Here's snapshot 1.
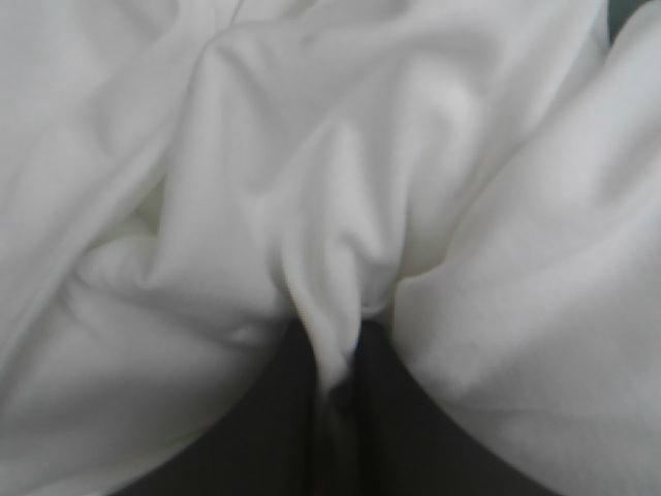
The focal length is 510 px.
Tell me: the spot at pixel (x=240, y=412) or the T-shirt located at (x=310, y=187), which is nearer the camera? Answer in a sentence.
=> Between the T-shirt located at (x=310, y=187) and the spot at pixel (x=240, y=412), the nearer to the camera turns out to be the spot at pixel (x=240, y=412).
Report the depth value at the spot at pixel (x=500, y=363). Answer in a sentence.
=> The picture puts the spot at pixel (x=500, y=363) at a depth of 0.123 m.
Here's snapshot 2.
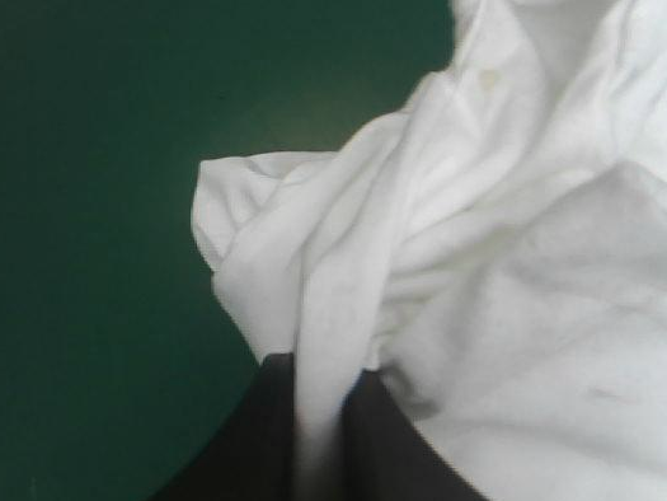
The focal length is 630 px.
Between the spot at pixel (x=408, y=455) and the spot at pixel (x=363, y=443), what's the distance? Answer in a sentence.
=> The 3D distance between the spot at pixel (x=408, y=455) and the spot at pixel (x=363, y=443) comes to 0.007 m.
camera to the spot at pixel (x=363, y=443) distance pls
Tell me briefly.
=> The spot at pixel (x=363, y=443) sits 0.088 m from the camera.
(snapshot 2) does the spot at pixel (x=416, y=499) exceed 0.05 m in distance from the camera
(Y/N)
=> Y
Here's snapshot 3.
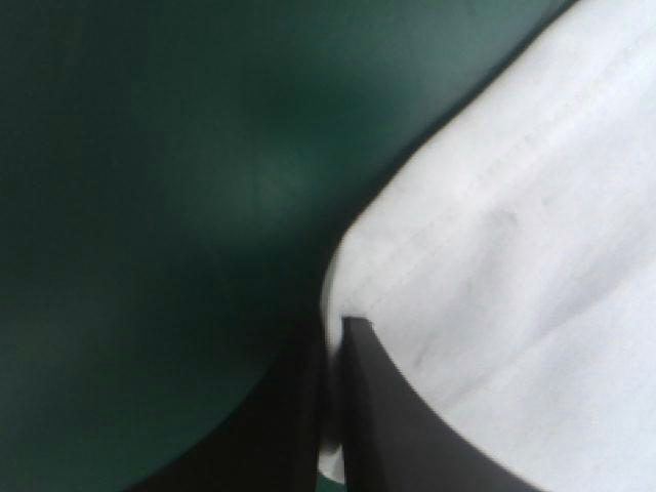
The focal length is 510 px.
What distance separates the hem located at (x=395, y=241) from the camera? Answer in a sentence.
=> From where the picture was taken, the hem located at (x=395, y=241) is about 0.105 m away.
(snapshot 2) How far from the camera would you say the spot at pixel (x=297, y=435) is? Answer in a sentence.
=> The camera is separated from the spot at pixel (x=297, y=435) by 0.102 m.
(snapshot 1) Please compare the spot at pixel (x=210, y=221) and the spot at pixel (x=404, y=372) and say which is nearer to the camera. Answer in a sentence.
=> Of the spot at pixel (x=210, y=221) and the spot at pixel (x=404, y=372), the shallower in depth is the spot at pixel (x=404, y=372).
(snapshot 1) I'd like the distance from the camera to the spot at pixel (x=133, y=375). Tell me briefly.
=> The spot at pixel (x=133, y=375) sits 0.135 m from the camera.
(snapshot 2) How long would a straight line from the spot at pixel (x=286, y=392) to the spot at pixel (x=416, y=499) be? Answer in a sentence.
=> The estimated distance from the spot at pixel (x=416, y=499) to the spot at pixel (x=286, y=392) is 0.033 m.
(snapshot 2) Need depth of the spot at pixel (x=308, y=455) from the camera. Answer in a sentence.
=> The scene depth at the spot at pixel (x=308, y=455) is 0.102 m.
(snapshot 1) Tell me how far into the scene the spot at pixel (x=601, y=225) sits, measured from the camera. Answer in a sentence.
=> As far as I can tell, the spot at pixel (x=601, y=225) is 0.129 m from the camera.
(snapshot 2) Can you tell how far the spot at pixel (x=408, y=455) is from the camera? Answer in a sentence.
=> The range from the camera to the spot at pixel (x=408, y=455) is 0.084 m.
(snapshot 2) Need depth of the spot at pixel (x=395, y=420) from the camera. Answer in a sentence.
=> As far as I can tell, the spot at pixel (x=395, y=420) is 0.093 m from the camera.
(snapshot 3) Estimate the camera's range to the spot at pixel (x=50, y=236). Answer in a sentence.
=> Along the camera's viewing axis, the spot at pixel (x=50, y=236) is 0.104 m out.
